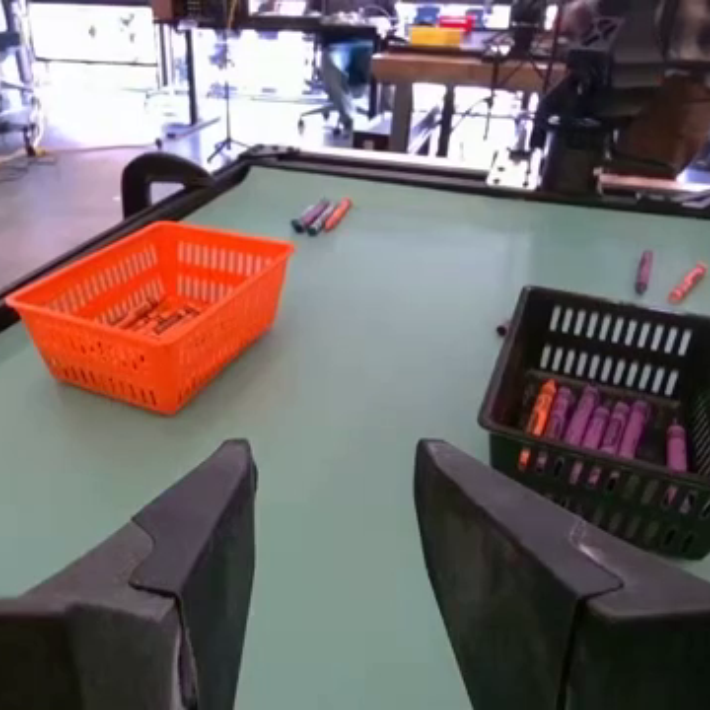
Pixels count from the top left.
Input: When adding a border on one side to centre the black bin at x=657, y=355, which side gets the border, left or right?
Output: right
Input: To drag the purple crayon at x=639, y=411 away from the centre of the photo, which way should it be pulled, right or left?
Output: right
